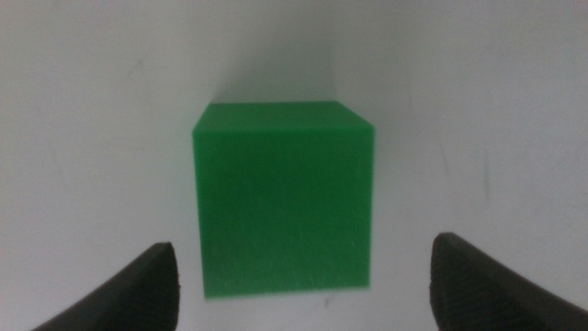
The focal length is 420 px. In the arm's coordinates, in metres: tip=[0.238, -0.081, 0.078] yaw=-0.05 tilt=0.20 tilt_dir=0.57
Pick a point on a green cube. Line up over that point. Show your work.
Green cube: pixel (282, 199)
Where the gripper would land: (308, 273)
Error right in the image ≈ -0.006 m
Error up in the image ≈ 0.023 m
Image right, in the arm's axes = (cos(yaw), sin(yaw)) = (cos(-0.05), sin(-0.05)) = (0.999, -0.050)
Image up, in the arm's axes = (-sin(yaw), cos(yaw)) = (0.050, 0.999)
Move = error right · image right + error up · image up = -0.006 · (0.999, -0.050) + 0.023 · (0.050, 0.999) = (-0.005, 0.023) m
Target = tip + move = (0.238, -0.081) + (-0.005, 0.023) = (0.233, -0.058) m
Distance to move = √((-0.005)² + 0.023²) = 0.024 m
Lined up before the move (within 0.02 m)? 0.024 ≥ 0.02, so no
